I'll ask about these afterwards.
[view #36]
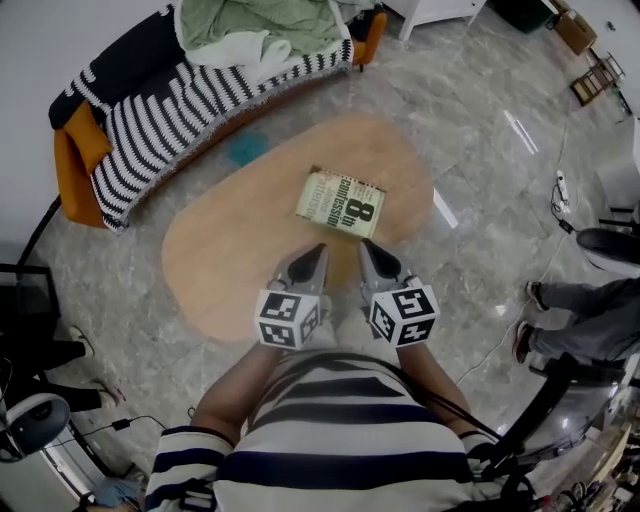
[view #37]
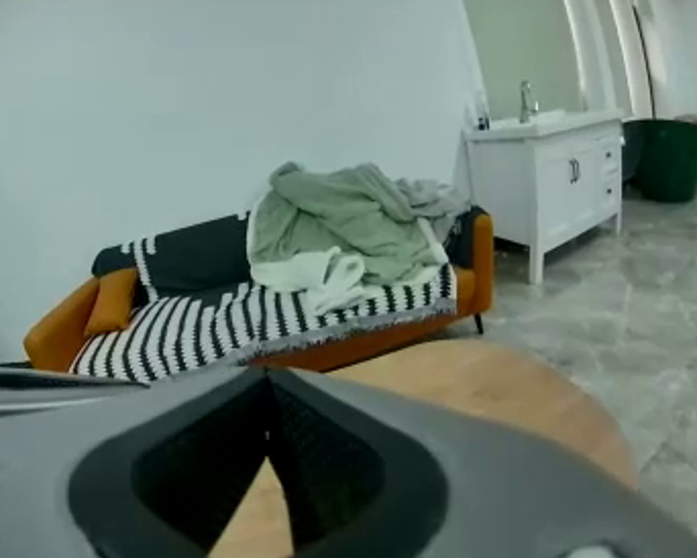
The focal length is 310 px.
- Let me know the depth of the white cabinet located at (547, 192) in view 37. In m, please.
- About 1.44m
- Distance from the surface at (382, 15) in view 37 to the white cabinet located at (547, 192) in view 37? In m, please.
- About 1.22m
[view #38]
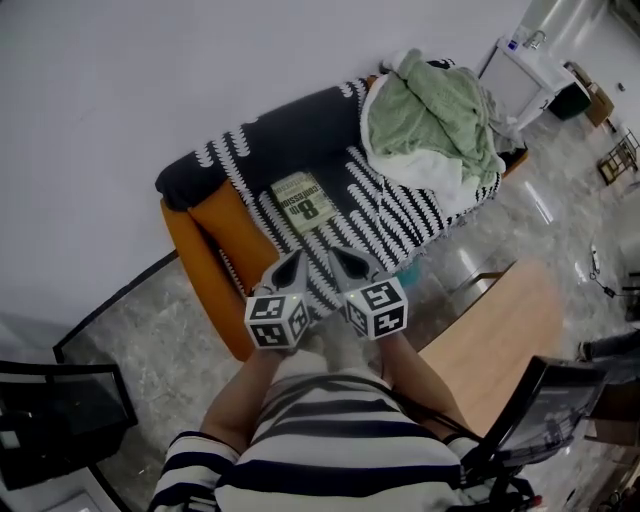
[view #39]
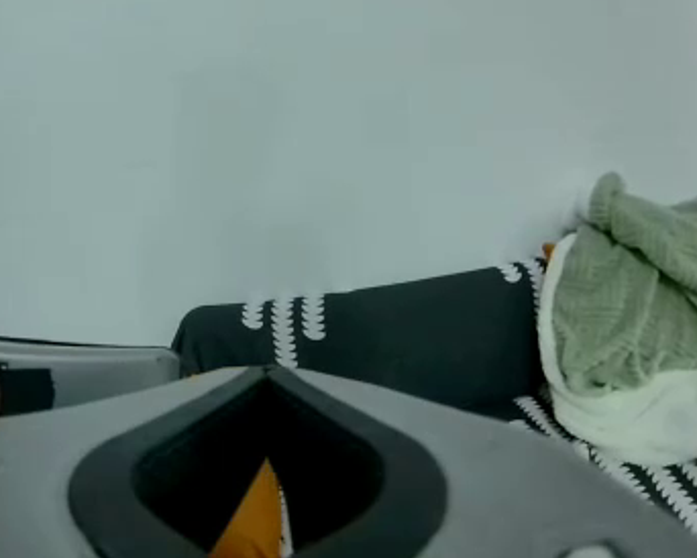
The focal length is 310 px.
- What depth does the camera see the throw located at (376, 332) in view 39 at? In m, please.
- About 0.65m
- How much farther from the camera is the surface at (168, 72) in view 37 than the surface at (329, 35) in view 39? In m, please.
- 0.51m
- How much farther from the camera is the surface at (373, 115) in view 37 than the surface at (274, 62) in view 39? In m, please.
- 0.94m
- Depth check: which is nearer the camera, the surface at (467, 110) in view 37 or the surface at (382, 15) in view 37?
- The surface at (382, 15) in view 37
